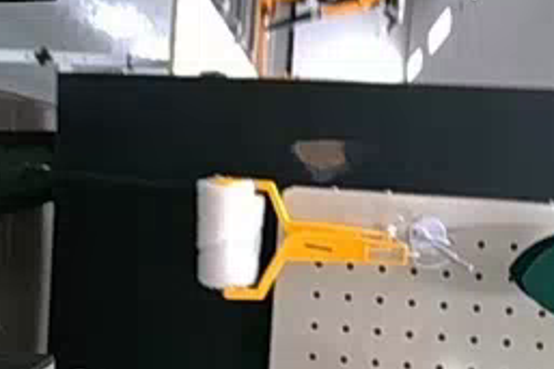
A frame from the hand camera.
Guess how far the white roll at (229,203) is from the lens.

Estimated at 34.3 cm.

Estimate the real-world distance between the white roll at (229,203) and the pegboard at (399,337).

That's roughly 21.3 cm.

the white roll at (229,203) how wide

Close to 4.9 cm.

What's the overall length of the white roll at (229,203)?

Around 7.5 cm, longest side.

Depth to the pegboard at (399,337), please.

That's 42.9 cm.

